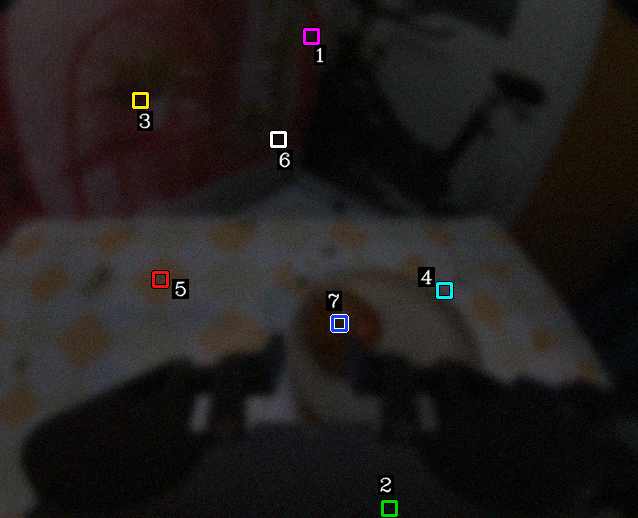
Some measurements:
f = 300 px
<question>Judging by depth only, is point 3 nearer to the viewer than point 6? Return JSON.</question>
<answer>{"value": true}</answer>
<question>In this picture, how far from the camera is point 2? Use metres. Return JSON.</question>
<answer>{"value_m": 0.037}</answer>
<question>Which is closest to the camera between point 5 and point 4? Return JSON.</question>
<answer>{"value": "point 5"}</answer>
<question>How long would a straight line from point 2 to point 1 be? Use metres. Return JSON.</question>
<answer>{"value_m": 1.185}</answer>
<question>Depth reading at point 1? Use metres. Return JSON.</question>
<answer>{"value_m": 0.832}</answer>
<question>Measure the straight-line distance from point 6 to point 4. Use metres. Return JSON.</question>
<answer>{"value_m": 0.930}</answer>
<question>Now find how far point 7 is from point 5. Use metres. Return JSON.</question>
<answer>{"value_m": 0.200}</answer>
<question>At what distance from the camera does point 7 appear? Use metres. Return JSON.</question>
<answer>{"value_m": 0.235}</answer>
